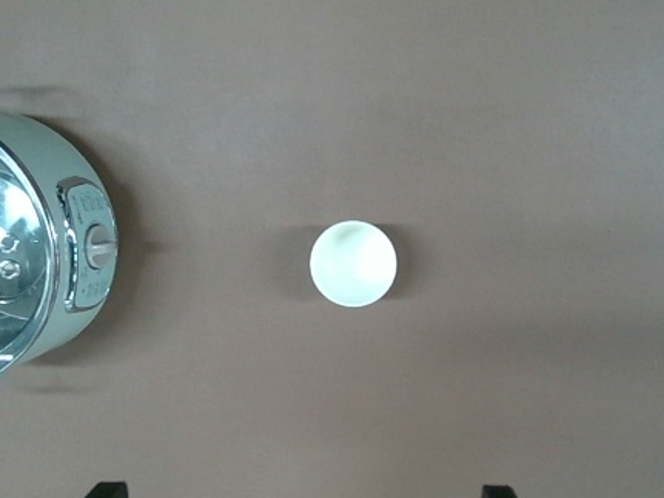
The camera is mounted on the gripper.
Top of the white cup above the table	7.5cm
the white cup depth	56.2cm
